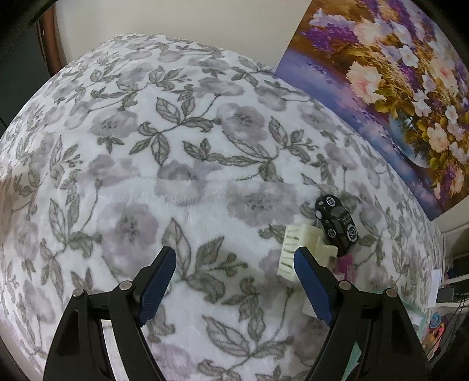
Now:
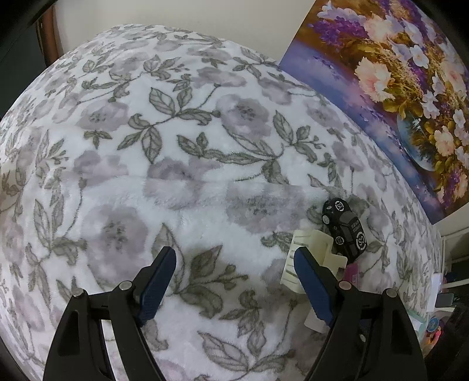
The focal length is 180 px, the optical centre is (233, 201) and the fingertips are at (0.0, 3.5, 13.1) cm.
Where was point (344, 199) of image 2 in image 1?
[335, 195]
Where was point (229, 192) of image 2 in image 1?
[229, 190]
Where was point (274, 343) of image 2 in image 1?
[273, 329]
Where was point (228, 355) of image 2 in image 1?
[230, 340]
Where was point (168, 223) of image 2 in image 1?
[176, 217]
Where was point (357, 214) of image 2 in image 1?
[349, 210]
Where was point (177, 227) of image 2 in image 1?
[184, 221]
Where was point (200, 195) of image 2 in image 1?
[204, 193]
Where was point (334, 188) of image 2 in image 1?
[325, 186]
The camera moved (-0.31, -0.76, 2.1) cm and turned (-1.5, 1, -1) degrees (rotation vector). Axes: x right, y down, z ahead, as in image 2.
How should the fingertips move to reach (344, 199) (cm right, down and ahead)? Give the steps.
Match in image 1: (335, 195)
Lens distortion: too large to triangulate
Estimated depth ≈ 17.3 cm
Right of the camera ≈ 12.3 cm
Down from the camera ≈ -0.2 cm
From the fingertips = (right, down, depth) - fingertips = (12.3, -0.2, 17.3) - (0.0, 3.5, 13.1) = (12.3, -3.7, 4.2) cm
Would the fingertips close on that exact spot? no
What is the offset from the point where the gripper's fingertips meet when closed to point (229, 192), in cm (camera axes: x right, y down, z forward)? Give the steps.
Match in image 1: (229, 190)
Lens distortion: small
Corrected for the turn = (229, 190) rotated by (1.5, -1, 1) degrees = (226, 185)
Disparity in y = 185 - 192 = -7 px, too small to triangulate
Estimated depth ≈ 14.4 cm
Right of the camera = (x - centre x) · depth / focal length = (229 - 233) · 14.4 / 180 = -0.3 cm
Down from the camera = (y - centre y) · depth / focal length = (192 - 201) · 14.4 / 180 = -0.7 cm
From the fingertips = (right, down, depth) - fingertips = (-0.3, -0.7, 14.4) - (0.0, 3.5, 13.1) = (-0.3, -4.2, 1.3) cm
Would the fingertips close on that exact spot? no
